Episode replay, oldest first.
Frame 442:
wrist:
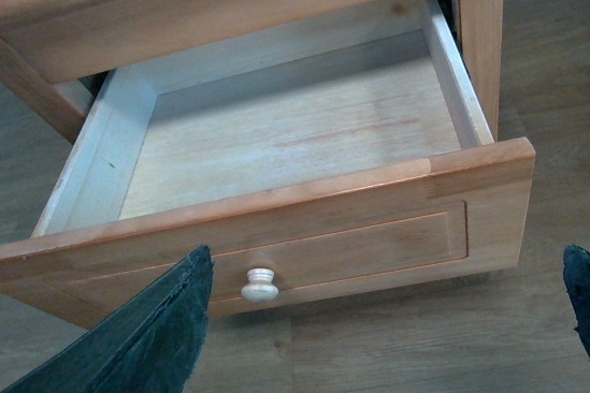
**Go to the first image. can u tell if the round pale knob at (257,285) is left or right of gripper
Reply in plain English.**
To center on the round pale knob at (257,285), the arm must translate left.

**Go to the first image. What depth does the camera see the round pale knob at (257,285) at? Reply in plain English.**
The camera's distance to the round pale knob at (257,285) comes out to 283 mm.

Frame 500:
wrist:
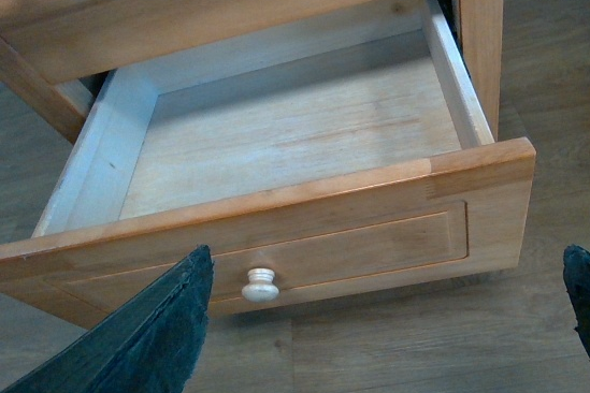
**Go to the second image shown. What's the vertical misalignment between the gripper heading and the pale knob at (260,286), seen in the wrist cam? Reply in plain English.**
The up/down offset of the pale knob at (260,286) from the tool axis, in the end effector's frame, is 143 mm down.

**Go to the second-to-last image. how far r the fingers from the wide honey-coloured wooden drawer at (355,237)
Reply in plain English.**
Distance from the fingertips to the wide honey-coloured wooden drawer at (355,237): 172 mm.

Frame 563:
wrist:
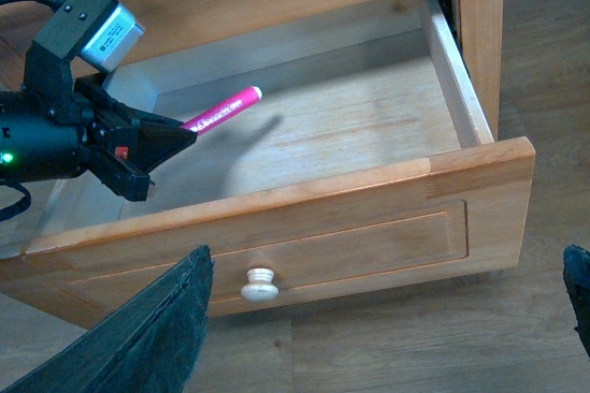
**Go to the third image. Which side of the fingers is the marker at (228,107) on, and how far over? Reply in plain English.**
To line the gripper up with the marker at (228,107), it needs to move 121 mm left.

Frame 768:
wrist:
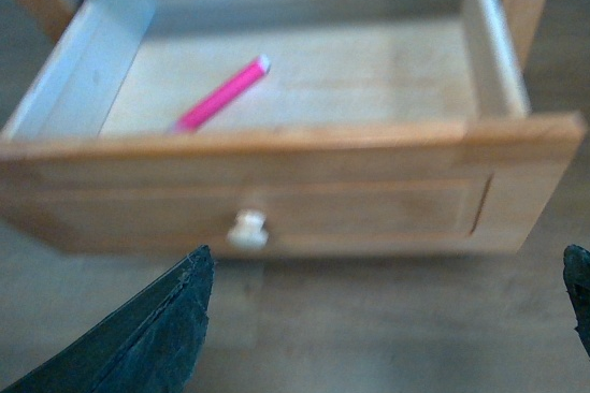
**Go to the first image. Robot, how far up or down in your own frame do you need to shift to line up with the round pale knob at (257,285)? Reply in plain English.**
Aligning the fingers with the round pale knob at (257,285), as seen in the wrist camera, takes a vertical move of 143 mm down.

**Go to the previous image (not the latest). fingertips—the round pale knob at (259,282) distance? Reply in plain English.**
The distance from the fingertips to the round pale knob at (259,282) is 207 mm.

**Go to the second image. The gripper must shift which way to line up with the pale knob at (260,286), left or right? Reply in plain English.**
Relative to the gripper, the pale knob at (260,286) is on the left.

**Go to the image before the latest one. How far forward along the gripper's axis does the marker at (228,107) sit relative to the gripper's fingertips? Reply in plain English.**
The gripper's remaining advance to be level with the marker at (228,107) is 303 mm.

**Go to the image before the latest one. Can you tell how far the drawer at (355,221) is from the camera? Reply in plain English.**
The camera depth at the drawer at (355,221) is 256 mm.

